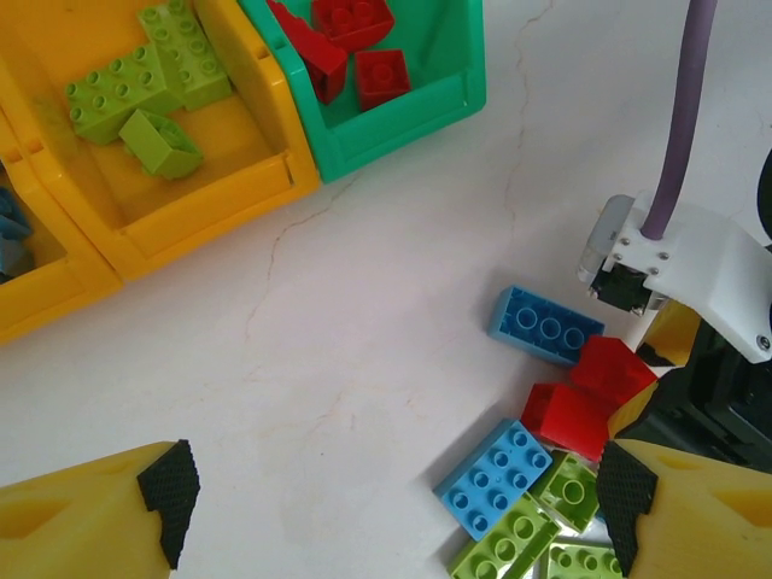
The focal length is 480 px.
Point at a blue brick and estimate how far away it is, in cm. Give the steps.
Position in the image: (507, 477)
Opposite edges: (455, 517), (533, 437)
Apparent size = √((533 - 455)² + (517 - 437)²) = 112 px
Physical size ≈ 6.3 cm
Depth = focal length · physical size / apparent size = 480 · 6.3 / 112 = 27.0 cm
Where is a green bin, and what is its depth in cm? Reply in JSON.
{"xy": [398, 133], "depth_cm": 28.6}
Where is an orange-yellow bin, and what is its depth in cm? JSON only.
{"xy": [193, 205], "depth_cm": 25.0}
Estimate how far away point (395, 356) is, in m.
0.292
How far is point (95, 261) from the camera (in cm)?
23.5
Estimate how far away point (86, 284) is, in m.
0.240
